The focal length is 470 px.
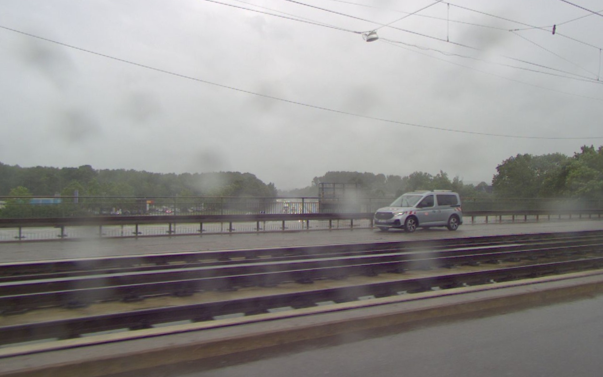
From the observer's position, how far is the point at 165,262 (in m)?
8.20

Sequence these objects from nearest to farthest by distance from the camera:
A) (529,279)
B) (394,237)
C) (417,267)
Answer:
(529,279)
(417,267)
(394,237)

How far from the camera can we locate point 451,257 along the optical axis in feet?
32.1

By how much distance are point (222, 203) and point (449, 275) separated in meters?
17.3

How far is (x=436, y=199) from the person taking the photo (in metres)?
20.9

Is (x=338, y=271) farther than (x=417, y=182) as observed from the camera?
No

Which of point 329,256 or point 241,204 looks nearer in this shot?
point 329,256

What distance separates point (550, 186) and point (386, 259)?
63649 mm

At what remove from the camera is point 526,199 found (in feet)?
124

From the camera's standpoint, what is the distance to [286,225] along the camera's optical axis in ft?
67.9

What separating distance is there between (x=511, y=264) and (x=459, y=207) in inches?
565

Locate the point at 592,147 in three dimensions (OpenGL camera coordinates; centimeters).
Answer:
(3547, 476, -5884)

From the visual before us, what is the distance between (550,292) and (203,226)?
13800mm

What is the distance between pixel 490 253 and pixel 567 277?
6.64 ft

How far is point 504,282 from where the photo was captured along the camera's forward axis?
696 cm

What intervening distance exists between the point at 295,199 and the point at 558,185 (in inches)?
1941

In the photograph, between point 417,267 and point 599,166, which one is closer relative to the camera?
point 417,267

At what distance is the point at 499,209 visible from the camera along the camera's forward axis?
2994 centimetres

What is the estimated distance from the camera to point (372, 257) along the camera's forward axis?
9.48 metres

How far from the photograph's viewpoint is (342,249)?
406 inches

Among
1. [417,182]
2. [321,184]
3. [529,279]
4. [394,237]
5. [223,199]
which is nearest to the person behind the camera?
[529,279]

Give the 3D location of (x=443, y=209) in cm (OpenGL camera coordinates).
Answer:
(642, -92, -2164)

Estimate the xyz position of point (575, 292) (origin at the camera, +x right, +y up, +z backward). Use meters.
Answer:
(4.15, -1.52, -7.30)
